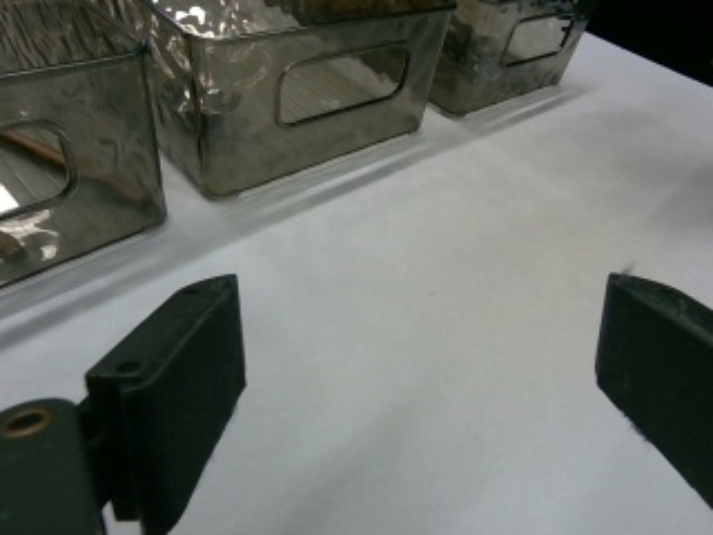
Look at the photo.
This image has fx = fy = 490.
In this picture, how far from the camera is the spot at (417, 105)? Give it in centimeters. Roughly 28.9 cm.
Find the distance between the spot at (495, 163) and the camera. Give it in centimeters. It's about 29.7 cm away.
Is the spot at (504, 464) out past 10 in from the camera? No
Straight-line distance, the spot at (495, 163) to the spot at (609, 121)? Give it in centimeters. Roughly 14.3 cm.
